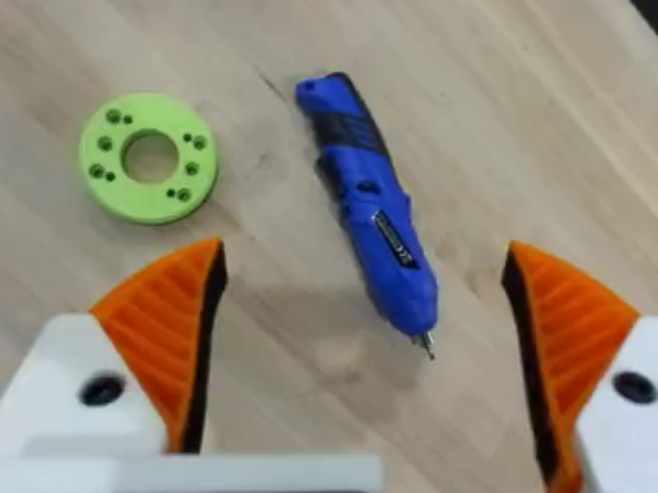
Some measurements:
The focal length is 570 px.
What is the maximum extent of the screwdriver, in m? It's 0.23 meters long.
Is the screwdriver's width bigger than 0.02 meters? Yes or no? yes
